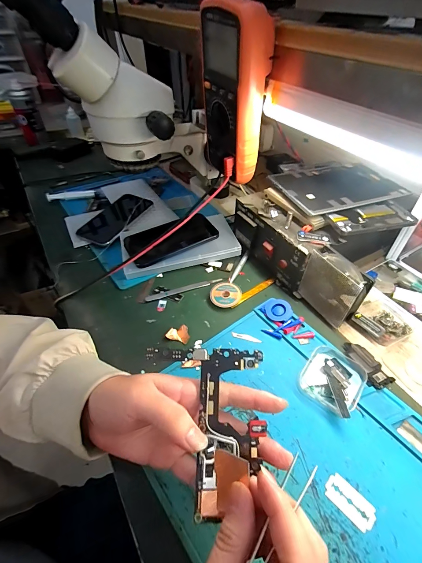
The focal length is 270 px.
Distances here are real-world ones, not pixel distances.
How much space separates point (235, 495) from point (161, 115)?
1.397 ft

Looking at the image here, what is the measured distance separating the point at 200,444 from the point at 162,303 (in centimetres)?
23.1

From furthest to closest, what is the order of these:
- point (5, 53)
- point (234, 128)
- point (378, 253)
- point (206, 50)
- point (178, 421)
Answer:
point (5, 53) > point (378, 253) > point (206, 50) > point (234, 128) > point (178, 421)

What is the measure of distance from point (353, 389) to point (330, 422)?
0.151 feet

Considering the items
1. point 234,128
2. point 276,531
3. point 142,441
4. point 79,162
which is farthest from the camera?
point 79,162

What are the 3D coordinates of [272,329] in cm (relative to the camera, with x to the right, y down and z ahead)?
(8.5, 6.5, 36.4)

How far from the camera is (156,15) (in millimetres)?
484

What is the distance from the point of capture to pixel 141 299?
1.340 ft

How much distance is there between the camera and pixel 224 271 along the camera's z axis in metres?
0.448

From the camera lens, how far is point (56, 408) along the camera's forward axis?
25.0 cm

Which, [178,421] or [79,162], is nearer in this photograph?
[178,421]

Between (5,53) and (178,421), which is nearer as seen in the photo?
(178,421)

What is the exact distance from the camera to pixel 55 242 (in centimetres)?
48.5

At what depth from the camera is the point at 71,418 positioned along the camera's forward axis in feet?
0.776

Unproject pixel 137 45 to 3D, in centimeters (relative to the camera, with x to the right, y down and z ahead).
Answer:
(-16.2, -53.4, 63.4)

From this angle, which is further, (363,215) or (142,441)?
(363,215)

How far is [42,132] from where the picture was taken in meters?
0.787

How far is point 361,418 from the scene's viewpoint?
0.280 meters

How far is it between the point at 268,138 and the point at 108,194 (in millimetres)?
443

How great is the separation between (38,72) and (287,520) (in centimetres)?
133.0

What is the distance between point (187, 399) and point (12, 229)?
967 millimetres

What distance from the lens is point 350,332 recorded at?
14.48 inches

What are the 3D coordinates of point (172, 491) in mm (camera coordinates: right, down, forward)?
(-31, 185, 246)
